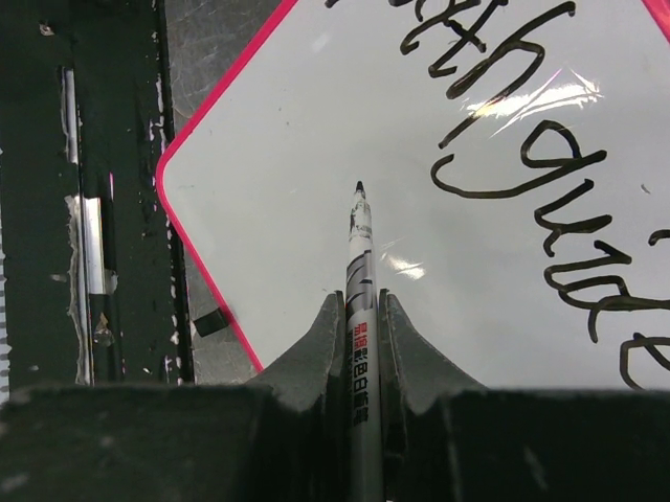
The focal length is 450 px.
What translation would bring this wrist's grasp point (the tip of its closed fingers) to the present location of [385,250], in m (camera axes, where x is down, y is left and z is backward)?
(-0.018, -0.016, -0.081)

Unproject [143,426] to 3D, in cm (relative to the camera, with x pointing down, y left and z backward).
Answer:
(1.3, 1.4, -3.4)

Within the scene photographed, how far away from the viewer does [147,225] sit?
0.340 meters

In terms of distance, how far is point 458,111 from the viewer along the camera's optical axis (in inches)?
7.52

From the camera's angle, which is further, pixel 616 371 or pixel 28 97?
pixel 28 97

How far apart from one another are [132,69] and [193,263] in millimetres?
154

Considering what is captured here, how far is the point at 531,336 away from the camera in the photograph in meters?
0.197

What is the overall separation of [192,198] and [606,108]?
238 millimetres

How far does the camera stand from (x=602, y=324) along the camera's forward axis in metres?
0.178

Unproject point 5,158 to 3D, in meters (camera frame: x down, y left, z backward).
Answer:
(-0.066, 0.233, -0.339)

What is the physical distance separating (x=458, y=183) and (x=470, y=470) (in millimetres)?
182

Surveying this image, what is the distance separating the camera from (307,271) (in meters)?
0.264

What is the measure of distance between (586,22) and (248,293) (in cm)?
22.8

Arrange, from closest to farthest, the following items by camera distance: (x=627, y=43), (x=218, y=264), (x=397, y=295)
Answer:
1. (x=627, y=43)
2. (x=397, y=295)
3. (x=218, y=264)

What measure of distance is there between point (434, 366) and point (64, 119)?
13.88 inches

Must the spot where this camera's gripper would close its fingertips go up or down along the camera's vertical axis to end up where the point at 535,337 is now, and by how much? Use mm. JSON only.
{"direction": "down", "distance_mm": 21}

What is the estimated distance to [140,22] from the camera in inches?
13.99

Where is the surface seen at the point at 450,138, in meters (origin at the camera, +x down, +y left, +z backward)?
(-0.050, -0.051, -0.196)

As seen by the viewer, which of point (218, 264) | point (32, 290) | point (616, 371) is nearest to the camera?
point (616, 371)

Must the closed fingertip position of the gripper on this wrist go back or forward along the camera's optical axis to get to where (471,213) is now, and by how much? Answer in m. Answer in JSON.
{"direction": "forward", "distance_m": 0.051}

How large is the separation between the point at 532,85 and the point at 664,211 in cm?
6.9

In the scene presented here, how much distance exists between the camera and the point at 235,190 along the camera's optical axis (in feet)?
0.909

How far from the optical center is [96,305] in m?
0.333

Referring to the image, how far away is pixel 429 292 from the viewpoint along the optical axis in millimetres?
221

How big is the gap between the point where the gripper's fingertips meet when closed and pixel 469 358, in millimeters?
95

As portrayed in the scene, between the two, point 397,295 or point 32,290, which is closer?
point 397,295

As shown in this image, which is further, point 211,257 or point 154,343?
point 154,343
